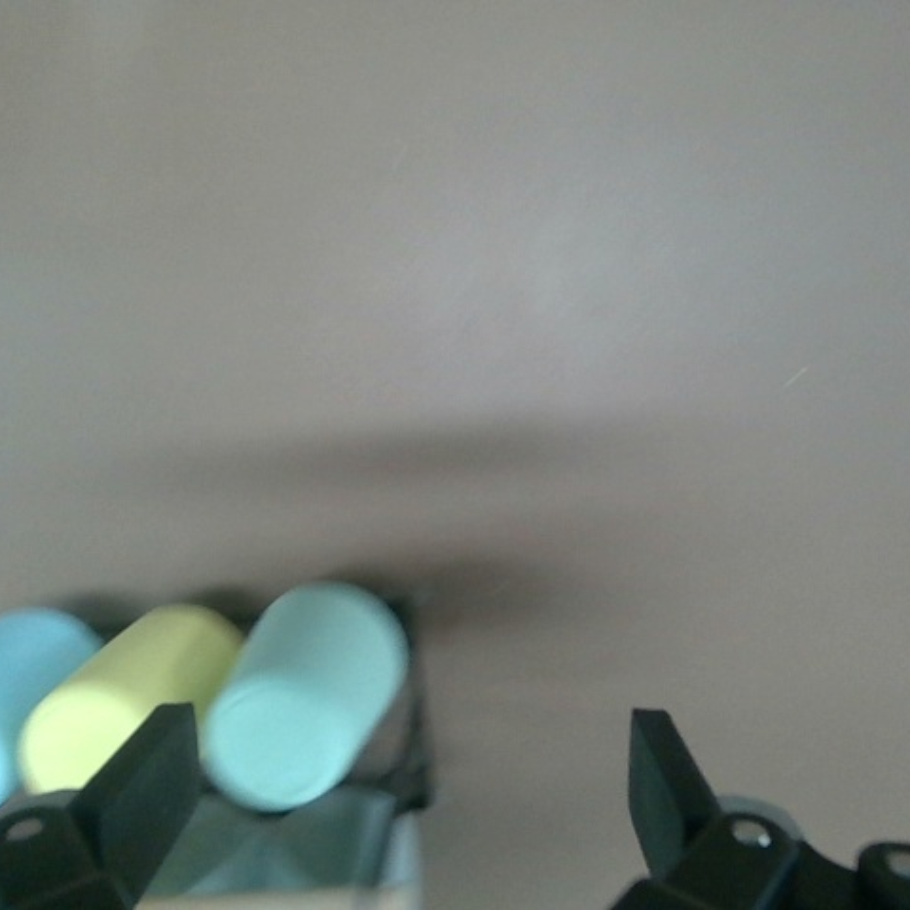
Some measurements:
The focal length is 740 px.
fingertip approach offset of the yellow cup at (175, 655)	6.1 inches.
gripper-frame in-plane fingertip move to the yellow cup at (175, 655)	Left by 4.6 inches, down by 1.8 inches.
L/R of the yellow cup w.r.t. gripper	Left.
